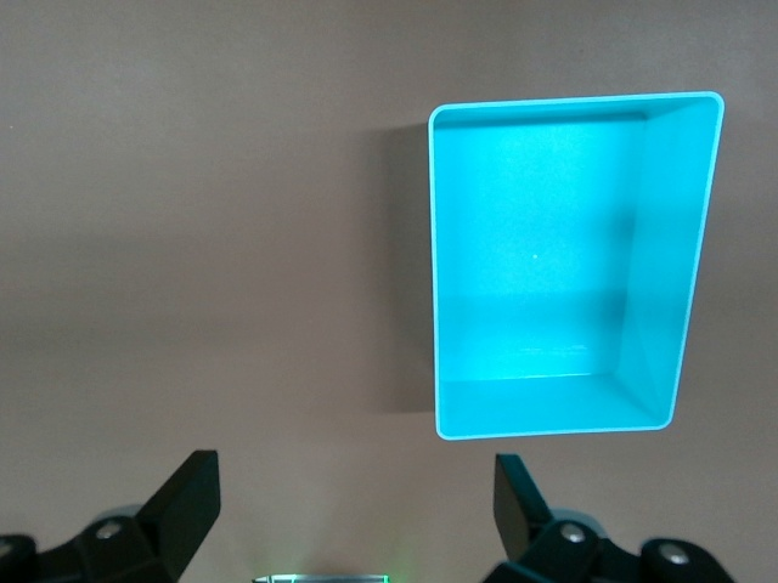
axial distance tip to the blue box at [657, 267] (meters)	0.305
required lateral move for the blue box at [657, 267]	right
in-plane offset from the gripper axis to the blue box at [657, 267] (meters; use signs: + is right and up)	(0.277, 0.050)
